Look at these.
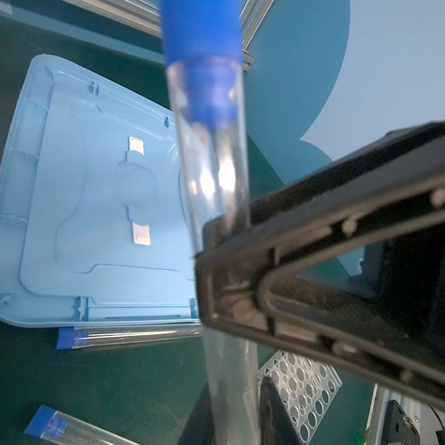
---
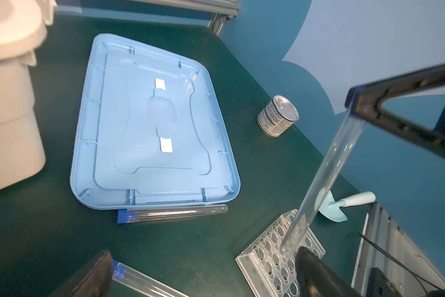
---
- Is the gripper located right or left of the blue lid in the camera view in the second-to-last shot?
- Right
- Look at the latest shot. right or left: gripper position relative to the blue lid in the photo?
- Right
